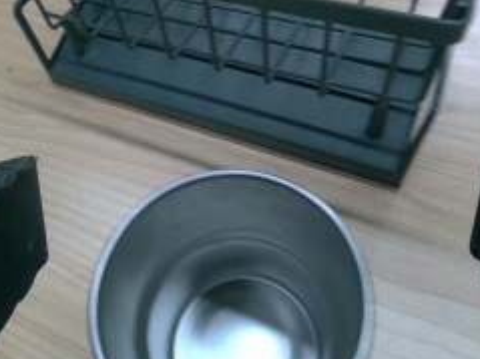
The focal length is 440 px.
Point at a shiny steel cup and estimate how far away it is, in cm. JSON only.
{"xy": [233, 297], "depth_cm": 19.3}
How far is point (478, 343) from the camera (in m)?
0.180
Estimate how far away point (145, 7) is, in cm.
28.8
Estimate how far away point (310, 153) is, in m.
0.232
